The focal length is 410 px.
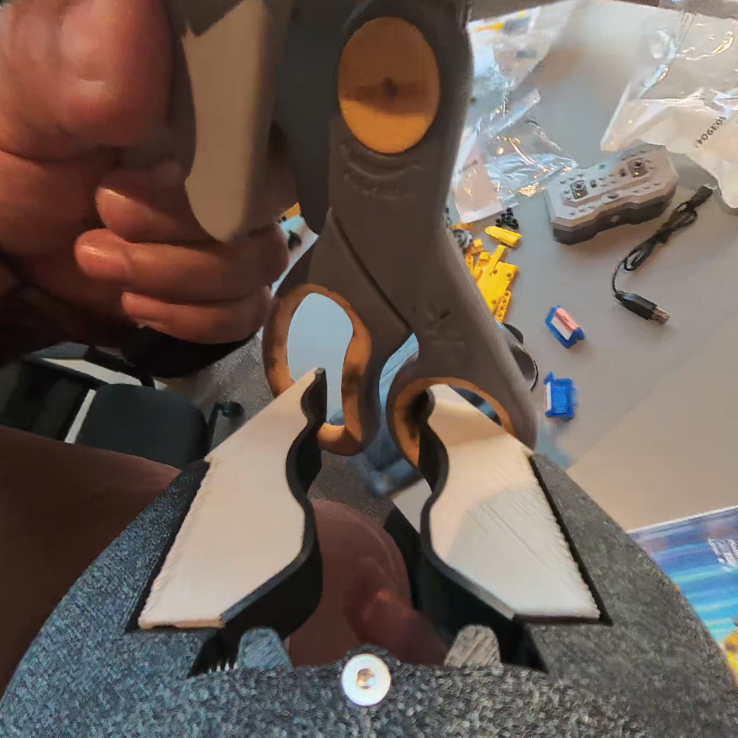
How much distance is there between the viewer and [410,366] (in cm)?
10.2

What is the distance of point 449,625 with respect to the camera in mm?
67

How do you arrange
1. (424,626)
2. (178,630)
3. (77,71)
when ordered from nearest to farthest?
(178,630), (77,71), (424,626)

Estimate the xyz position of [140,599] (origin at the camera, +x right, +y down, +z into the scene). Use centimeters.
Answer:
(-3.6, 3.7, 6.1)

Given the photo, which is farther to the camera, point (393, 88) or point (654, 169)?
point (654, 169)

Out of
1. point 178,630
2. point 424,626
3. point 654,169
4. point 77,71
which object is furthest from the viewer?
point 654,169

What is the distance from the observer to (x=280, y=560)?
67 millimetres

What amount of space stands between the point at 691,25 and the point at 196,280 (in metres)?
0.454

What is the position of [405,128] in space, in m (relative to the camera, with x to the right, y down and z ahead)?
(0.006, -0.038, 0.072)

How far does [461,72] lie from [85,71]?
6.3 cm

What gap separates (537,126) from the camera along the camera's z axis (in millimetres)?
501

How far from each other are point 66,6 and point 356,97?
5.2 cm

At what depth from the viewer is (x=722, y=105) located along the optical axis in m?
0.354

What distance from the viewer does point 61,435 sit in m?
1.063

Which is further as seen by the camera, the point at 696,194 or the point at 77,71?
the point at 696,194

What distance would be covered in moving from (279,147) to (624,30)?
59.3cm

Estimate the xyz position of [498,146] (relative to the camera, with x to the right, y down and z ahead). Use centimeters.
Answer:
(14.9, -24.8, 50.7)

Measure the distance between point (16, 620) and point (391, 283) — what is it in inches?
5.12

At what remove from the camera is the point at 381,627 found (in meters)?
0.190

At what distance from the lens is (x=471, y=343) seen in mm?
90

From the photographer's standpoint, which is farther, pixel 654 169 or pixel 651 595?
pixel 654 169

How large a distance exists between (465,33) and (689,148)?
427 mm

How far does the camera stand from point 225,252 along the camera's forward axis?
0.408ft
